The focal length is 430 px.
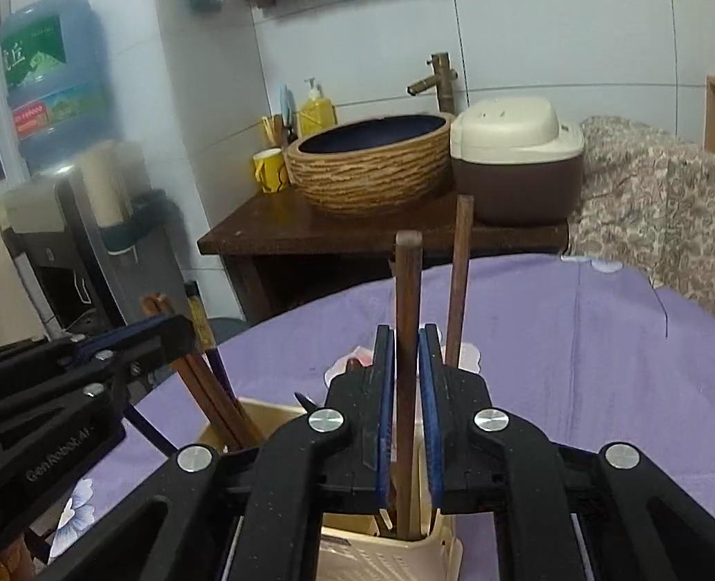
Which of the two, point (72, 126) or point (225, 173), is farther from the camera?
point (225, 173)

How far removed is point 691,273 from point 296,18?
116.8 centimetres

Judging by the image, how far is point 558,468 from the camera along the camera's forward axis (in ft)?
0.209

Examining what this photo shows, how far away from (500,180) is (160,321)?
0.588 m

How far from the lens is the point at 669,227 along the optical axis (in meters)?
0.571

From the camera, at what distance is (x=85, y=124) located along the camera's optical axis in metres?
0.790

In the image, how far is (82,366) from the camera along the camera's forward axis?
0.444 feet

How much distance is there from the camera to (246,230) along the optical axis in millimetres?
932

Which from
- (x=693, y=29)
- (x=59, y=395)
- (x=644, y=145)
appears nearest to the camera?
(x=59, y=395)

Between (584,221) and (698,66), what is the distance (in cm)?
67.4

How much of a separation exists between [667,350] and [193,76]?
3.483 feet

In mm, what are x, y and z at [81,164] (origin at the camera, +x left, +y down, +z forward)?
(592, -237, 732)

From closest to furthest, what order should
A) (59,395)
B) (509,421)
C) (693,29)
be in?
1. (509,421)
2. (59,395)
3. (693,29)

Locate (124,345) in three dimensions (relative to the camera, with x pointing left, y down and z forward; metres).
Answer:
(0.095, 0.025, 0.155)

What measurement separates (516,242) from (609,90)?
1.968 ft

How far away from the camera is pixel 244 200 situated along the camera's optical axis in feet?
3.652

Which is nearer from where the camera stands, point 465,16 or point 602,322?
point 602,322

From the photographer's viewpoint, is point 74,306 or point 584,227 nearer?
point 584,227

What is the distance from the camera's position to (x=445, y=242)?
2.415 feet

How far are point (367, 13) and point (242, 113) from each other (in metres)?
0.437

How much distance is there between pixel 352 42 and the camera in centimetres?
101.4

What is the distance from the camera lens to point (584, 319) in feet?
1.426

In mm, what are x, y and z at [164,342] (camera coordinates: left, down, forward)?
(83, 24, 168)
